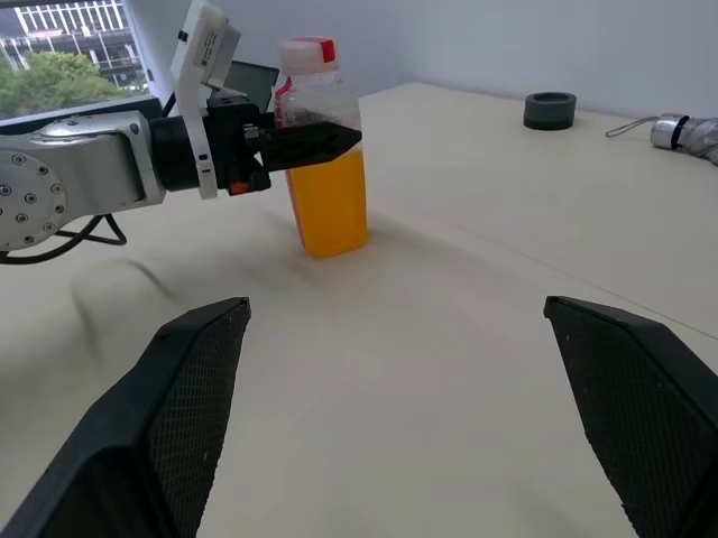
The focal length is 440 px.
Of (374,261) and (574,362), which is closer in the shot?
(574,362)

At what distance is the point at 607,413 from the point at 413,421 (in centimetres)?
16.1

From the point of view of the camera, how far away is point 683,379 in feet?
0.212

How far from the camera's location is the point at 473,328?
284mm

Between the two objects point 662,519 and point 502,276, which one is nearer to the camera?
point 662,519

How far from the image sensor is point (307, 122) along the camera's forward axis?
12.22 inches

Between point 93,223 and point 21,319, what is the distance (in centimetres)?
9.8

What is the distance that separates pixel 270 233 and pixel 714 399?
0.390m

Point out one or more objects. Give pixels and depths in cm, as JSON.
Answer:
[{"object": "bottle", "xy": [327, 168], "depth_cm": 34.1}]

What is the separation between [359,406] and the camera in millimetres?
243

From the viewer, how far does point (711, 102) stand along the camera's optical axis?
520mm

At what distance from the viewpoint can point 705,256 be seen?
1.057 feet

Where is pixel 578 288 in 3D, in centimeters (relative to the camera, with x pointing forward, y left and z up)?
(30.5, -15.8, -1.3)

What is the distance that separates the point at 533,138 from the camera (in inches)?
22.43

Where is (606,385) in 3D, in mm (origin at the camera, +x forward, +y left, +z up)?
(80, -47, -21)

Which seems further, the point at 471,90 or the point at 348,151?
the point at 471,90

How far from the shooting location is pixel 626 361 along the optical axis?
0.243 feet

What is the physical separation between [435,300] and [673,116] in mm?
395
